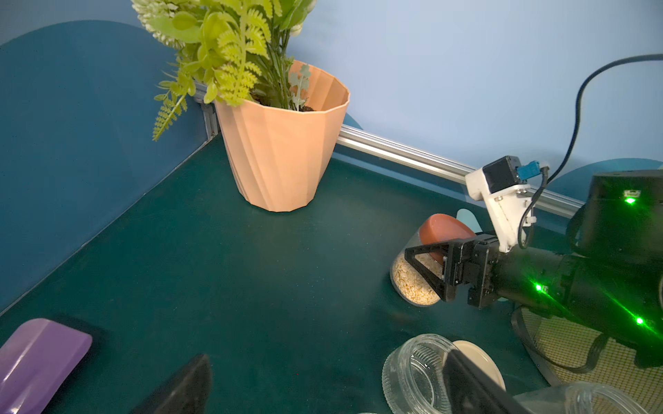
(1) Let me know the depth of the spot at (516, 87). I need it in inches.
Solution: 15.8 inches
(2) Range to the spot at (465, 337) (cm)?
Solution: 32.6 centimetres
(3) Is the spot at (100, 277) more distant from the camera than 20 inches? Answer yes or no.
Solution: no
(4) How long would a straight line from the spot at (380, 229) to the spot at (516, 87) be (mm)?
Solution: 328 millimetres
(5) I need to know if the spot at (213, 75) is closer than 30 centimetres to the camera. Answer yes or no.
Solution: yes
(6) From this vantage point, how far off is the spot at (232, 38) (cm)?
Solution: 19.7 centimetres
